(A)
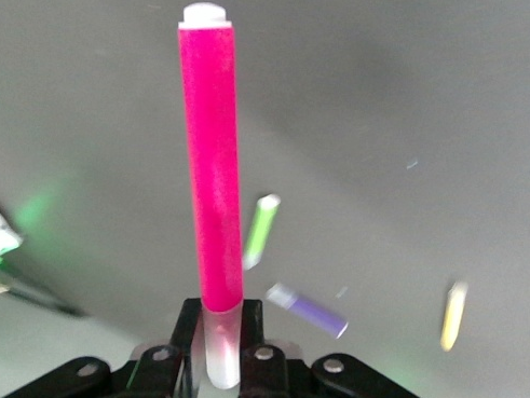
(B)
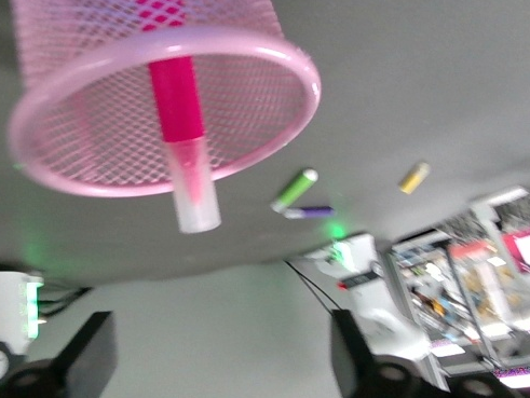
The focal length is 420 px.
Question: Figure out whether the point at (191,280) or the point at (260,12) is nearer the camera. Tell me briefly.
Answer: The point at (260,12), it seems.

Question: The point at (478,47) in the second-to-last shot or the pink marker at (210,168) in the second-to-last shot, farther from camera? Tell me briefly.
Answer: I think the point at (478,47) in the second-to-last shot.

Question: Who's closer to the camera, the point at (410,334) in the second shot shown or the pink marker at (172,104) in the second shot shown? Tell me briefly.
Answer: That would be the pink marker at (172,104) in the second shot shown.

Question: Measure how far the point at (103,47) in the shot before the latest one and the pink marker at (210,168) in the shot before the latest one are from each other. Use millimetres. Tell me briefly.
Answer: Somewhere around 269 mm.

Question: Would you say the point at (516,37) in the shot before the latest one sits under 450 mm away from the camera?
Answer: yes

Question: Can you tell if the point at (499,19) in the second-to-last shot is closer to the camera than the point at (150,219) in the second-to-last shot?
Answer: yes

